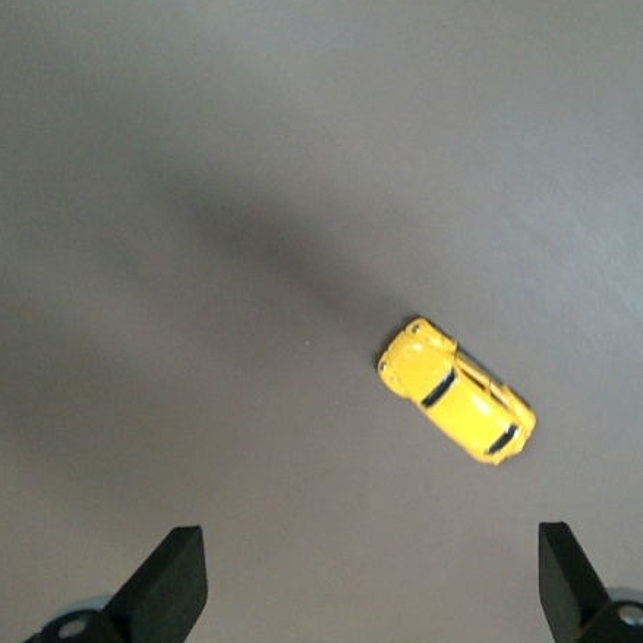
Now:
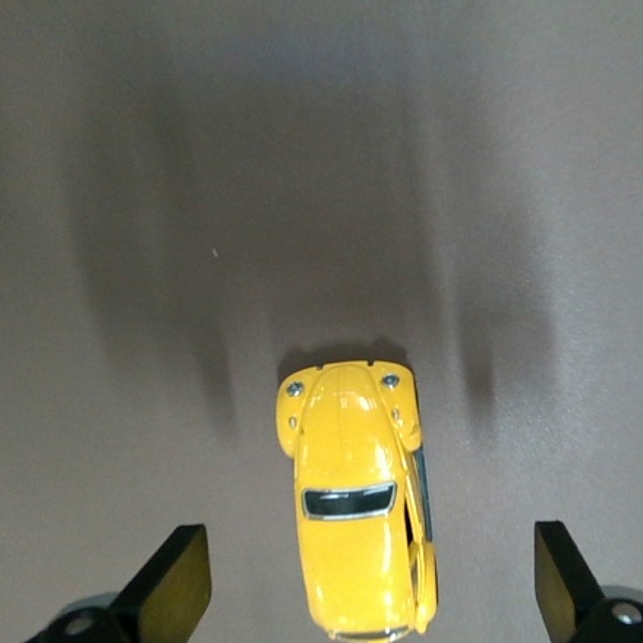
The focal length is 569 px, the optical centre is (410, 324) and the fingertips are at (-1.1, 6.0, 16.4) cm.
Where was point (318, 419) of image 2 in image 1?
[403, 370]
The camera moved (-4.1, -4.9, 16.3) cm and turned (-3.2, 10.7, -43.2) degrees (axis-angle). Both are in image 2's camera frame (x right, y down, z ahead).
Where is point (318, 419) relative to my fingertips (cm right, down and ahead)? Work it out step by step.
In image 1: (403, 370)
Lens distortion: small
Corrected for the turn = (403, 370) rotated by (3.2, -10.7, 43.2) degrees = (286, 285)
Parallax in y = 285 - 419 = -134 px
Pixels from centre = 285 - 324 = -39 px
Depth = (focal length * move down - pixels from centre * move ahead) / parallax = (569 * (-4.9) - (-39) * 16.3) / (-134) = (-2788.1 - (-635.7)) / (-134) = -2152.4 / (-134) = 16.1 cm
Right of the camera = (x - centre x) * depth / focal length = (318 - 410) * 16.1 / 569 = -2.6 cm
Down from the camera = (y - centre y) * depth / focal length = (419 - 324) * 16.1 / 569 = 2.7 cm
From the fingertips = (right, down, depth) - fingertips = (-2.6, 2.7, 16.1) - (-1.1, 6.0, 16.4) = (-1.5, -3.3, -0.3) cm
Would the fingertips close on that exact spot? no
